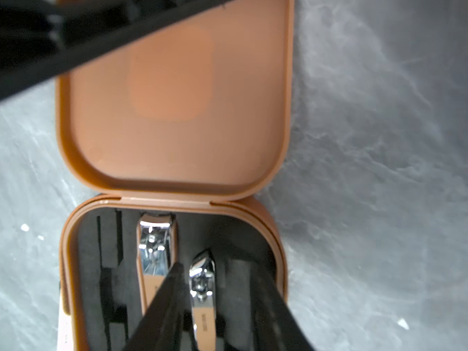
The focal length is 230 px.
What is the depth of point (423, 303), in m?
0.115
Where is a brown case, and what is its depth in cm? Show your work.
Location: (173, 171)
Endpoints: (59, 148), (286, 148)
Size in the image = 286 - 59 = 227 px
Physical size ≈ 10.3 cm
Depth = focal length × physical size / size in the image = 230 × 10.3 / 227 = 10.4 cm
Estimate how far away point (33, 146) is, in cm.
13.0
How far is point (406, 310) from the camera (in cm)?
11.6
